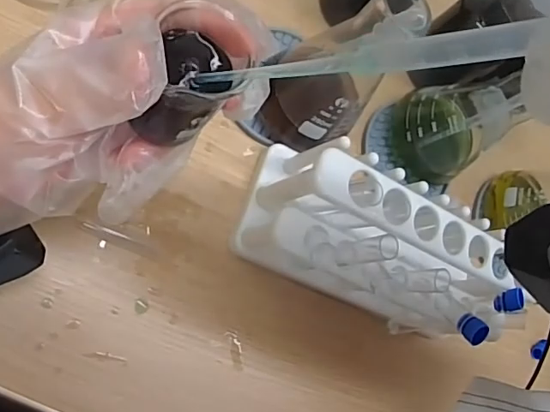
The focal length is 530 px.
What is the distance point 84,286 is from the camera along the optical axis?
324mm

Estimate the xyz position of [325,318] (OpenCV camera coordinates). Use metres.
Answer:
(0.042, 0.086, 0.402)

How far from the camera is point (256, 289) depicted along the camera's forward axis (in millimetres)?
382

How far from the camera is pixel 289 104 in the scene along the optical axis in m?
0.375

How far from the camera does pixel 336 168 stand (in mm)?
291

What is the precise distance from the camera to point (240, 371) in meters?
0.362

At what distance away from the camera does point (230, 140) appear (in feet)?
1.261

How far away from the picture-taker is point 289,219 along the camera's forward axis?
12.23 inches

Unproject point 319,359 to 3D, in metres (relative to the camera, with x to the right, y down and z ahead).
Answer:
(0.038, 0.116, 0.391)

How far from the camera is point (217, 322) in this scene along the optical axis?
36.1cm

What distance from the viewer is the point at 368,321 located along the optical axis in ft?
1.369
